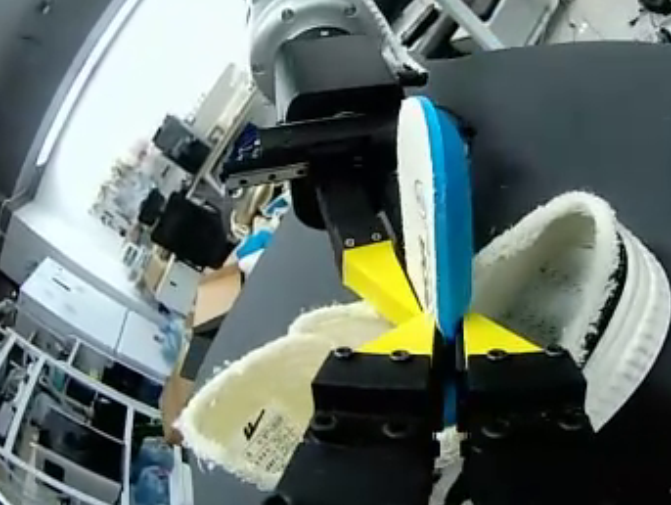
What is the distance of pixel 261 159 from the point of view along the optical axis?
19.7 cm

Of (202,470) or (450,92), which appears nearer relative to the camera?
(450,92)

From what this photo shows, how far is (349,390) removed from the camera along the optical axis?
82mm

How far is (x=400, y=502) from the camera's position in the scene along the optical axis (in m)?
0.059

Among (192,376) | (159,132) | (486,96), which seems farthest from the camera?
(159,132)

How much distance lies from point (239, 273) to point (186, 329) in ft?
1.069

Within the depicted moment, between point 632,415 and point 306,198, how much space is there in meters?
0.206

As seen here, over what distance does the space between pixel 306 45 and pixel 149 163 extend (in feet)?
15.665

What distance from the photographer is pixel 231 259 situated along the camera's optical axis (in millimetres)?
1775

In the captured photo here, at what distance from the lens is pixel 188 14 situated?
386.2 centimetres

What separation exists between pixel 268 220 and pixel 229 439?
4.378ft

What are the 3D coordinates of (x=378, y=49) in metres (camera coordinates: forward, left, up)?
(0.219, -0.021, 0.117)

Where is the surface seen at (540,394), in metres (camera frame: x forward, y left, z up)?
(0.071, -0.038, -0.030)

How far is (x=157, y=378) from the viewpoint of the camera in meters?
3.520

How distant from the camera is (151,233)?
10.776 ft

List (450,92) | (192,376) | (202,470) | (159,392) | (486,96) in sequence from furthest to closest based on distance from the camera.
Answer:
(159,392)
(192,376)
(202,470)
(450,92)
(486,96)

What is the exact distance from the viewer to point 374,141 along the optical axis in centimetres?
19.6

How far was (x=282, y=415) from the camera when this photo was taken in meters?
0.142

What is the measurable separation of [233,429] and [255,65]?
226 millimetres

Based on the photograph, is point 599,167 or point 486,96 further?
point 486,96

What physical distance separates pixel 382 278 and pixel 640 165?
0.451ft

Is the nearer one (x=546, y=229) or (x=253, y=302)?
(x=546, y=229)

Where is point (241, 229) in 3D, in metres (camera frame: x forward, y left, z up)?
(1.523, 0.352, 0.071)
